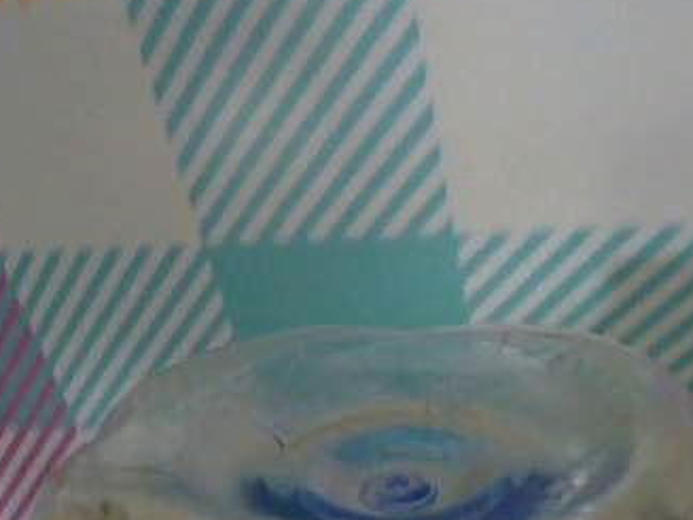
From the viewpoint of this photo, pixel column 471, row 9 is 217 mm away.
Depth-wise, of pixel column 20, row 204 and pixel column 388, row 102, the nearer is pixel column 388, row 102.
The range from the camera to pixel column 518, row 315 is 264 mm.
